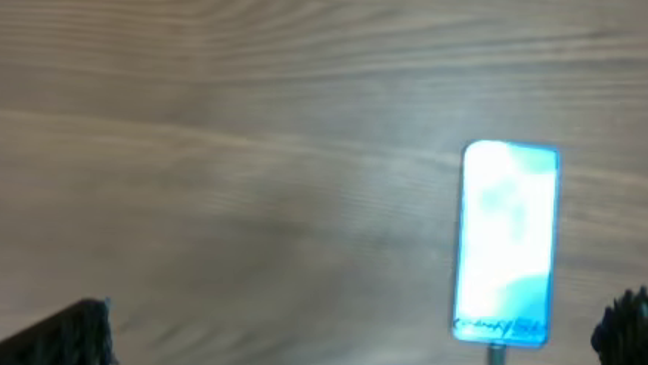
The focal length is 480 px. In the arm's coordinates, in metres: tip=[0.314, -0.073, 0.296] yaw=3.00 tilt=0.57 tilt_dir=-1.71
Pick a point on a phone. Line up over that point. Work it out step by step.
Phone: pixel (509, 170)
Spot straight below the gripper: (342, 240)
Offset right in the image ≈ 0.137 m
Offset up in the image ≈ 0.058 m
Image right, in the arm's axes = (cos(yaw), sin(yaw)) = (cos(3.00), sin(3.00)) = (-0.990, 0.141)
Image up, in the arm's axes = (-sin(yaw), cos(yaw)) = (-0.141, -0.990)
Move = offset right × image right + offset up × image up = 0.137 × (-0.990, 0.141) + 0.058 × (-0.141, -0.990) = (-0.144, -0.038) m
Goal = tip + move = (0.314, -0.073) + (-0.144, -0.038) = (0.170, -0.111) m
Distance to move = √((-0.144)² + (-0.038)²) = 0.149 m
Lined up already (within 0.02 m)? 0.149 ≥ 0.02, so no
